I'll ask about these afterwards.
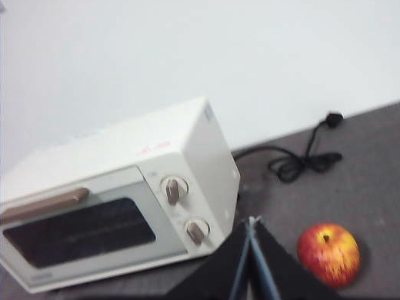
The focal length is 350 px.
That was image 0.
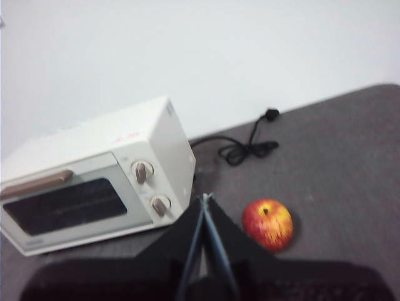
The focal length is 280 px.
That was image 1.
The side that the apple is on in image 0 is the right.
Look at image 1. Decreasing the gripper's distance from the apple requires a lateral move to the right.
